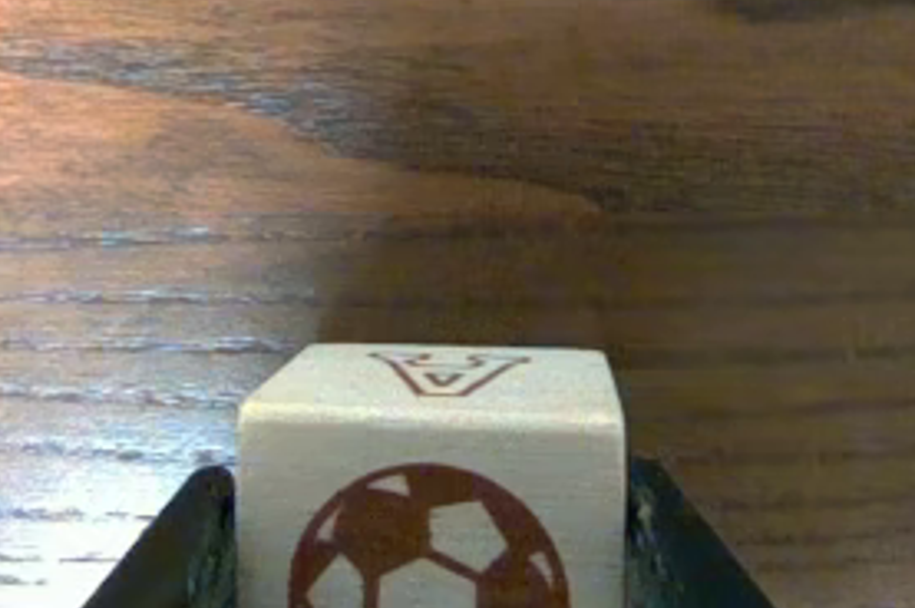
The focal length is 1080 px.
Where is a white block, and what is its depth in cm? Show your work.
Location: (431, 467)
Edges: (242, 555), (619, 555)
Span in pixels = 619 - 242 = 377 px
True span ≈ 2.9 cm
Distance = focal length × true span / span in pixels = 1080 × 2.9 / 377 = 8.3 cm
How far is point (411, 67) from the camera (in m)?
0.113
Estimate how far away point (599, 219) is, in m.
0.111
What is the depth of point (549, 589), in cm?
8.2
